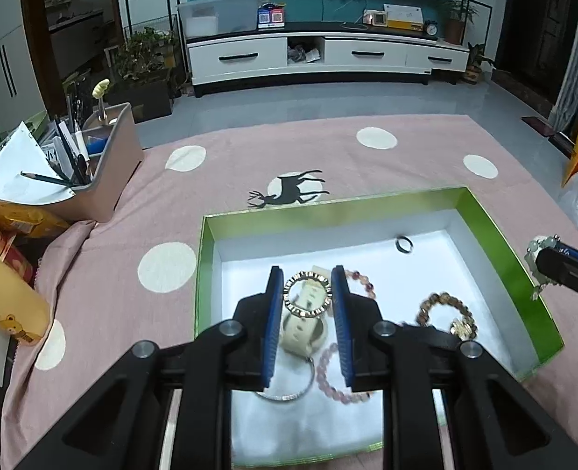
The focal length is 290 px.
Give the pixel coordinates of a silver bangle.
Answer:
(287, 390)

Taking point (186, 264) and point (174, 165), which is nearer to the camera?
point (186, 264)

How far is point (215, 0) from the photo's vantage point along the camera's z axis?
1.165 meters

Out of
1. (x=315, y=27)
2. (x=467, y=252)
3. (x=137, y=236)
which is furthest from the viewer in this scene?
(x=315, y=27)

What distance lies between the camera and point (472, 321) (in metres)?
0.236

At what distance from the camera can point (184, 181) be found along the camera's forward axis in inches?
15.67

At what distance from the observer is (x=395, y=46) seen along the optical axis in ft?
4.940

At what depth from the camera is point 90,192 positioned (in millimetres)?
304

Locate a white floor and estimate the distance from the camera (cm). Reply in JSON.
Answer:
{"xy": [477, 96], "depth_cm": 169.8}

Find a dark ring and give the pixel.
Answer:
(404,244)

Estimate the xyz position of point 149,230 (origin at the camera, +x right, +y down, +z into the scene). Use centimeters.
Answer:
(-18.0, -0.2, 33.8)

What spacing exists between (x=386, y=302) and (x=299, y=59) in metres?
1.757

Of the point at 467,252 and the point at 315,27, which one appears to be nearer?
the point at 467,252

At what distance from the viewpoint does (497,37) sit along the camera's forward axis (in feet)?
5.424

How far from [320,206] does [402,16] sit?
2.185 m

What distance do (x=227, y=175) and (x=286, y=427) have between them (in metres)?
0.330

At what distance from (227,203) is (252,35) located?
1.476 m

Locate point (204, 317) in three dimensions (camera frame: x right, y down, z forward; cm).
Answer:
(-6.3, 6.3, 20.3)

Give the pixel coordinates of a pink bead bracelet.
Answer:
(329,376)

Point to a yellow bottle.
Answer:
(2, 302)

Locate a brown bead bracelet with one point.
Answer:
(446, 311)

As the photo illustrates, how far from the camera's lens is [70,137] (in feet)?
0.976

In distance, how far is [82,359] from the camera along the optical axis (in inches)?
8.79
